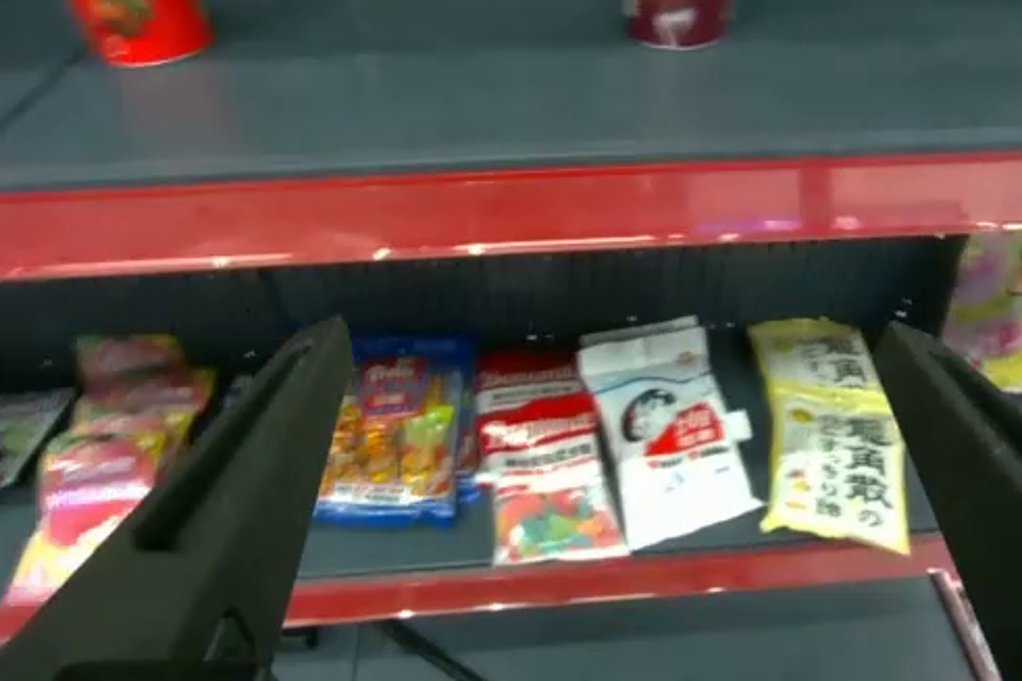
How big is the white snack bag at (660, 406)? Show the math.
Real size ≈ 20.8 cm
Edges: (641, 338), (697, 530)
Apparent size = sqrt((697 - 641)^2 + (530 - 338)^2) = 200 px
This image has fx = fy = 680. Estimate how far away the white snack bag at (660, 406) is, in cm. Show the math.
Distance = focal length * real size / apparent size = 680 * 20.8 / 200 = 70.7 cm
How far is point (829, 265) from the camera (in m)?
0.77
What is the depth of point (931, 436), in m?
0.11
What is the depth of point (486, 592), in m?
0.62
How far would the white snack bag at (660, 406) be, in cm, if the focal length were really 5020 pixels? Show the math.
Distance = focal length * real size / apparent size = 5020 * 20.8 / 200 = 522.1 cm
